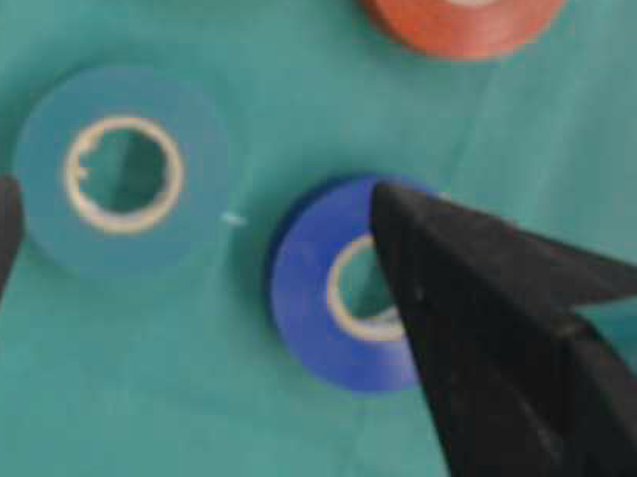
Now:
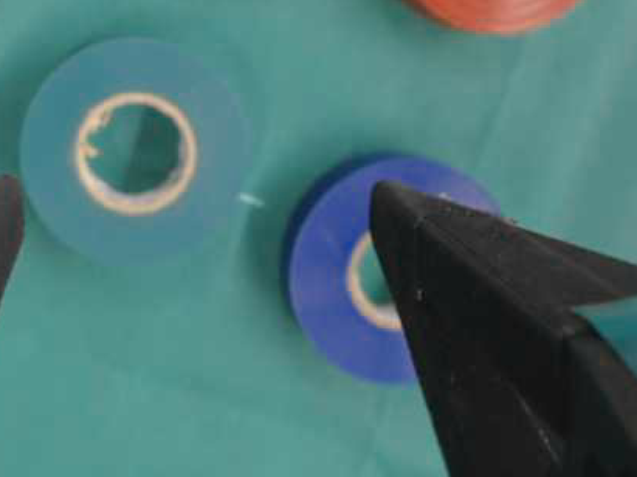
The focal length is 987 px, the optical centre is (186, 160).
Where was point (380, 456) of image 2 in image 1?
[360, 466]
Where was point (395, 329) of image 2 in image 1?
[376, 340]
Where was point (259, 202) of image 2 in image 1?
[242, 220]
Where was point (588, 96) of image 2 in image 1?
[555, 119]
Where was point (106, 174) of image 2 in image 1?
[95, 194]
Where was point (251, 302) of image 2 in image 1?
[235, 318]
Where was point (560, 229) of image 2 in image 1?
hidden
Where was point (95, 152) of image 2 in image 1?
[85, 173]
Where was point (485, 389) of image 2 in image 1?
on the gripper
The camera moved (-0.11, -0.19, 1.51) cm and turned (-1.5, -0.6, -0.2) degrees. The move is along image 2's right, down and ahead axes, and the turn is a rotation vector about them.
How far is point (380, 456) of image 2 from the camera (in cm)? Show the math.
Match in image 1: (360, 466)
Lens distortion: small
Corrected for the turn = (360, 466) rotated by (1.5, 0.6, 0.2) degrees = (368, 439)
Shift in y = 439 - 456 = -17 px
Pixels from centre = 439 - 160 = 279 px
Depth = (focal length * move down - pixels from centre * move ahead) / shift = (987 * (-0.19) - 279 * 1.51) / (-17) = (-187.53 - 421.29) / (-17) = -608.82 / (-17) = 35.8 cm
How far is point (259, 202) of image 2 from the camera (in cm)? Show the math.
Match in image 1: (242, 220)
Lens distortion: small
Corrected for the turn = (242, 220) rotated by (1.5, 0.6, 0.2) degrees = (252, 194)
Shift in y = 194 - 202 = -8 px, too small to triangulate
Estimated depth: about 33.6 cm
